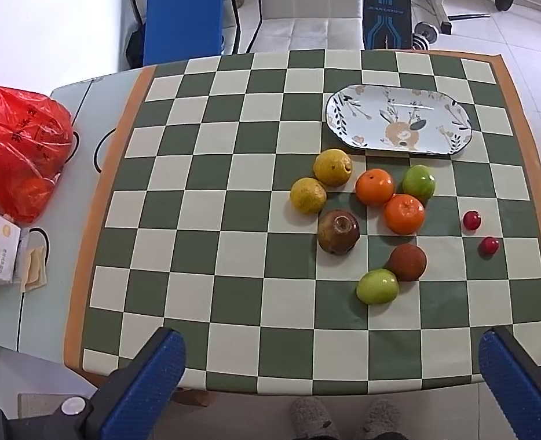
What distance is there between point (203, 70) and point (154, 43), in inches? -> Approximately 21.3 in.
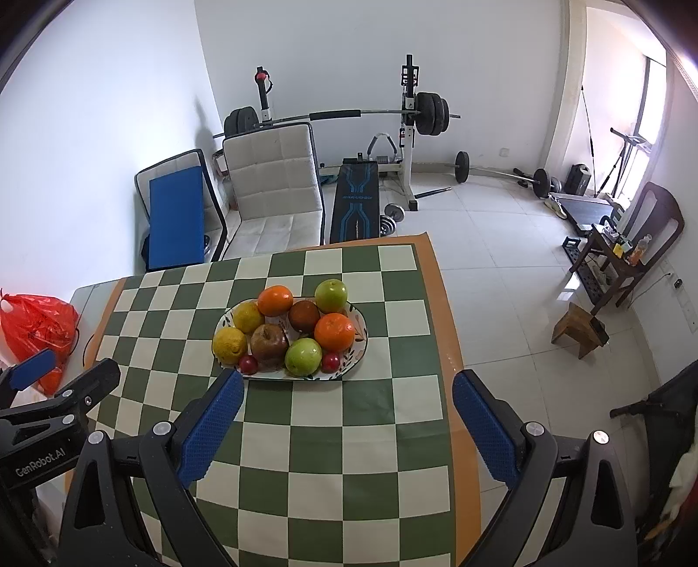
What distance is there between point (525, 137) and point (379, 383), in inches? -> Approximately 103.2 in.
